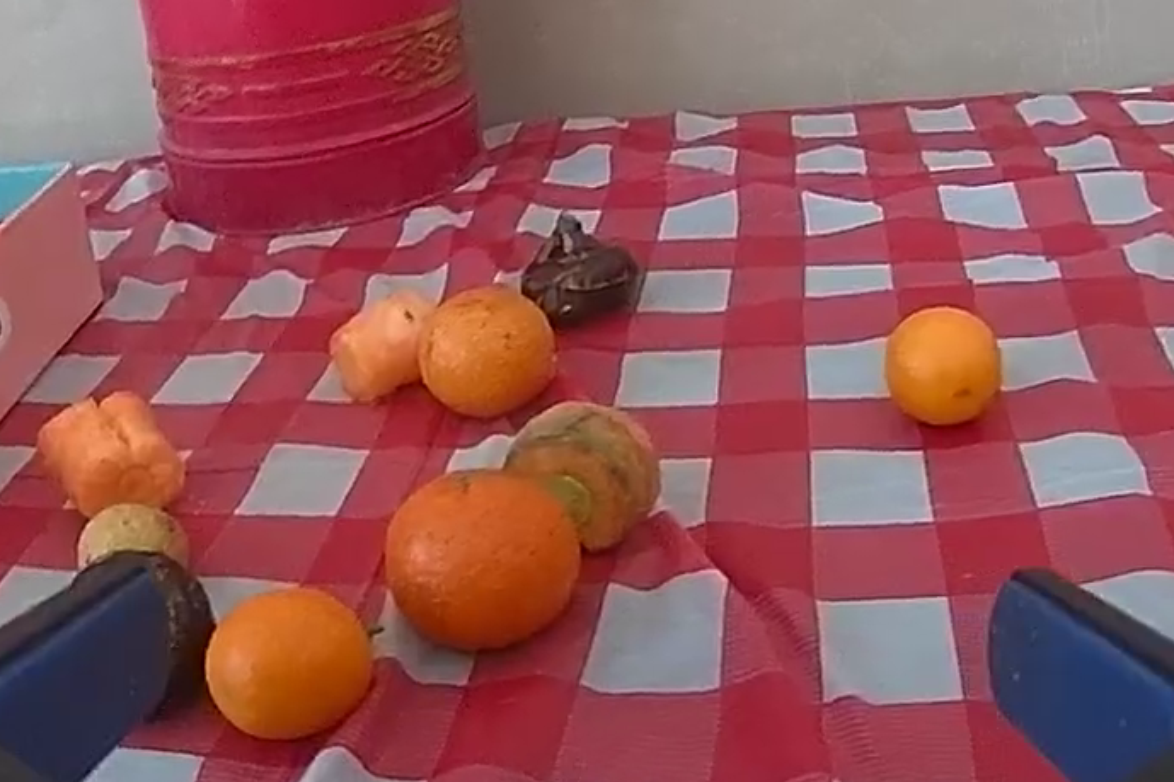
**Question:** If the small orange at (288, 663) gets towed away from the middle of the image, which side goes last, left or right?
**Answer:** right

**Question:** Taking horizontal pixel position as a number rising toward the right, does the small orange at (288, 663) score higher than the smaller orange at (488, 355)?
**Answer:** no

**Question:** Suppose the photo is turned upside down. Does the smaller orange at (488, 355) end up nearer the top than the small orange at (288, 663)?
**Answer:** no

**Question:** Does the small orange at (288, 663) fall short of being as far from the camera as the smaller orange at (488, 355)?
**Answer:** yes

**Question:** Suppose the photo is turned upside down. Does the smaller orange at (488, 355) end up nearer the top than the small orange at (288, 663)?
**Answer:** no

